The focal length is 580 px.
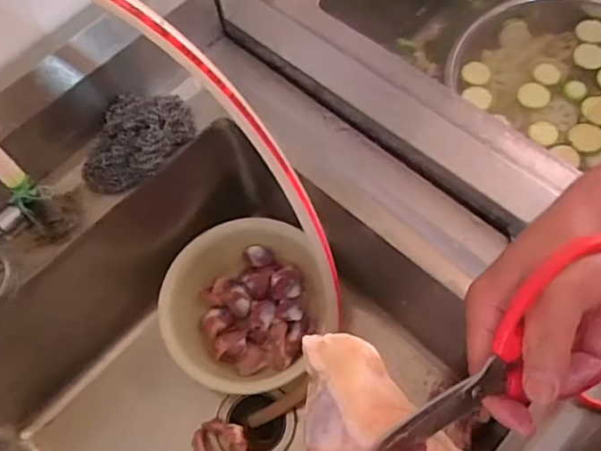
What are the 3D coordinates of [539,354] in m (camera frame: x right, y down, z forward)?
(0.124, 0.067, 0.292)

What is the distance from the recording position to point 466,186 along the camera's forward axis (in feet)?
2.115

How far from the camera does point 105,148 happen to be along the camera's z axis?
701 millimetres

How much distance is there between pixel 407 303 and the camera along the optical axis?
85.5 cm

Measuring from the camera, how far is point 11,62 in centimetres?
66.8

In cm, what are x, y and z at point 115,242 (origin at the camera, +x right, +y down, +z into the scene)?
(-31.7, 3.0, 100.7)

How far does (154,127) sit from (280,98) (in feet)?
0.549

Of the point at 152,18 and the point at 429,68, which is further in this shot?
the point at 429,68

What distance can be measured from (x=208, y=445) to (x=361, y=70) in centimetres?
54.3

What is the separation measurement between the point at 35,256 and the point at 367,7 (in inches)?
34.13

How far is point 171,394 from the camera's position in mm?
1107

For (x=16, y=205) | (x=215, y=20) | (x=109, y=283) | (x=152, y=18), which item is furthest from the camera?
(x=109, y=283)

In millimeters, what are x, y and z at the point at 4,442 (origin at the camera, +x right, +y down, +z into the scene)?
(-396, 291, 794)

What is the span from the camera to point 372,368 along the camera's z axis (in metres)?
0.339

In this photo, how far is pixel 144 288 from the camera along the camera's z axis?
3.533 ft

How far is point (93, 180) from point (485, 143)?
0.474 meters

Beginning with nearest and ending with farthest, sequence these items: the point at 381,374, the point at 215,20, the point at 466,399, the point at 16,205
the point at 466,399, the point at 381,374, the point at 16,205, the point at 215,20

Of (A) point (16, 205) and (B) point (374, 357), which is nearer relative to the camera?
(B) point (374, 357)

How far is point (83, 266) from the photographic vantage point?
97.9 cm

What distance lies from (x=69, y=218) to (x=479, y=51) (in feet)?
2.229

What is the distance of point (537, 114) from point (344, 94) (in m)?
0.386

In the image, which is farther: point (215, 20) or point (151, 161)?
point (215, 20)

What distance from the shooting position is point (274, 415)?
84.6 centimetres
